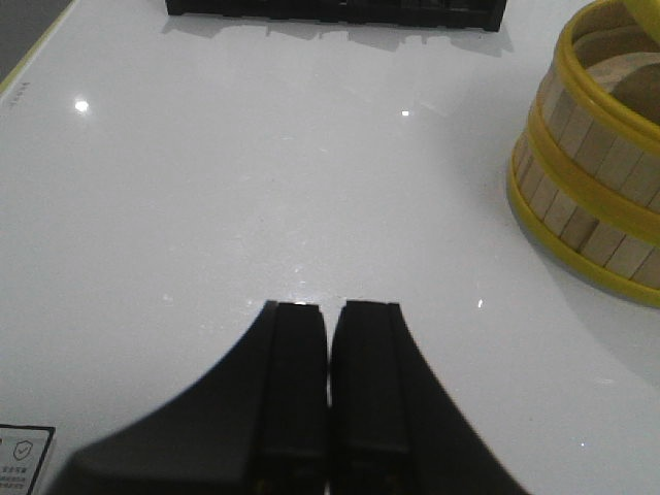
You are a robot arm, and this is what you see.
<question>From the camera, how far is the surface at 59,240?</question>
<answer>0.39 metres.</answer>
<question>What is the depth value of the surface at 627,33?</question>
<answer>0.40 metres.</answer>
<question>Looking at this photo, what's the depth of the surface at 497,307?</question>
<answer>0.36 metres.</answer>
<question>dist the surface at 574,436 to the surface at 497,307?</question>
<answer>0.09 metres.</answer>
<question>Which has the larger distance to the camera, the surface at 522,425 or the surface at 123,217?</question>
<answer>The surface at 123,217.</answer>
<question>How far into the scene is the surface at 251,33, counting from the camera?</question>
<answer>0.60 metres.</answer>
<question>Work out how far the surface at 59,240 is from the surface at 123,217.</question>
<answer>0.05 metres.</answer>
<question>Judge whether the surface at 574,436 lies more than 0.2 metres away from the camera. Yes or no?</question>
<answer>Yes.</answer>
